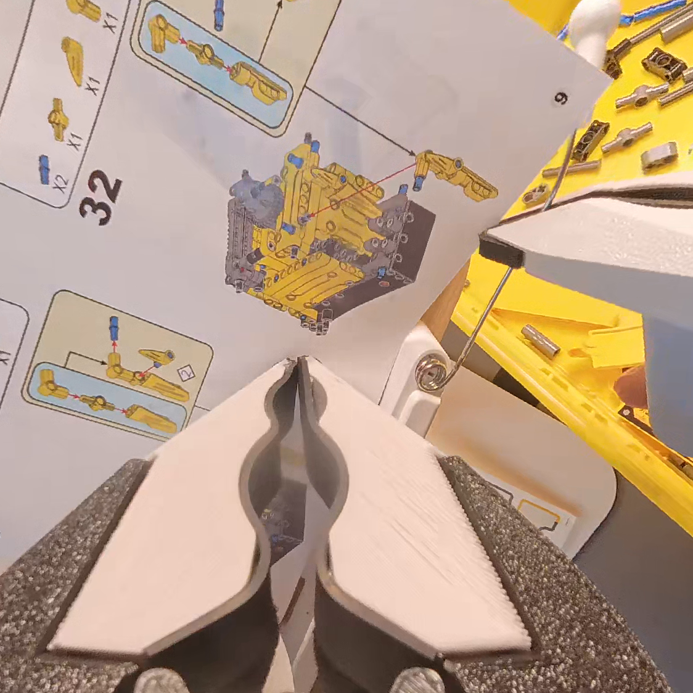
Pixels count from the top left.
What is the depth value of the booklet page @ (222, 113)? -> 0.125 metres
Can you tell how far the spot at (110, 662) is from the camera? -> 0.055 metres
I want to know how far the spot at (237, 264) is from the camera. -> 0.133 metres
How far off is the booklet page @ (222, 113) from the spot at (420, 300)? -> 0.071 metres
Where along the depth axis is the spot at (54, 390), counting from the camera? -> 0.120 metres
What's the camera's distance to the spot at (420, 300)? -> 0.151 metres
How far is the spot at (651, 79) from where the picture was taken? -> 0.315 metres
